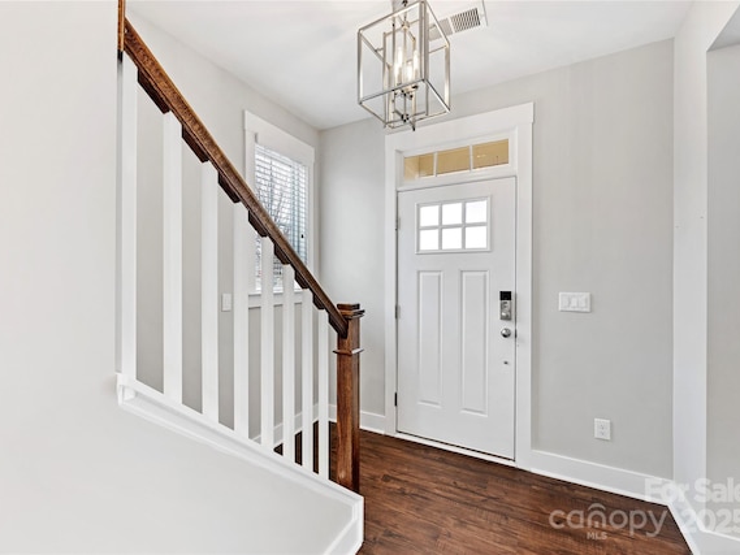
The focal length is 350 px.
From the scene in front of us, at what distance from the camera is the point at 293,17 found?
71.7 inches

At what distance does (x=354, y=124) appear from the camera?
9.83 ft

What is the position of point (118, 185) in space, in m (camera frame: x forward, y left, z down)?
(0.73, 0.53, -0.19)

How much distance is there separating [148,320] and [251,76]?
169 centimetres

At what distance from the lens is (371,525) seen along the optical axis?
1.78 metres

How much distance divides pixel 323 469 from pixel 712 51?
245 cm

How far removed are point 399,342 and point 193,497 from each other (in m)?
2.05

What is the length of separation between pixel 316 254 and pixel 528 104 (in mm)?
1942

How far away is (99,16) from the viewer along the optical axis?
0.65 m

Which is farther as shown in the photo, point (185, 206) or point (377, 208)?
point (377, 208)

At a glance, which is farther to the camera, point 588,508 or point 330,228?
point 330,228

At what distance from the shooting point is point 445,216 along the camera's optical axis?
104 inches

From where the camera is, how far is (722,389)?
60.9 inches

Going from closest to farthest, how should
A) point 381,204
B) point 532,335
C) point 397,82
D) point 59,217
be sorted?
point 59,217, point 397,82, point 532,335, point 381,204

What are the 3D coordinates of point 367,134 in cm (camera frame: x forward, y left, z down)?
(293, 2, -118)

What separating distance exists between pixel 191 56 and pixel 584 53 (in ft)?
7.64

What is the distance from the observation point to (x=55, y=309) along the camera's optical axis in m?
0.59

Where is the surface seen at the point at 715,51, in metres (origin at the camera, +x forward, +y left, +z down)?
(1.57, -1.50, -0.98)

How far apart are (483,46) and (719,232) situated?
1.51 meters

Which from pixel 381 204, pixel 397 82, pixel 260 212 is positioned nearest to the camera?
pixel 260 212

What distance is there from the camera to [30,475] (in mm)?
566

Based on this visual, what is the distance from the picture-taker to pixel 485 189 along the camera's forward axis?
248cm

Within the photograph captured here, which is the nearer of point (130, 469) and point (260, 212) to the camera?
point (130, 469)
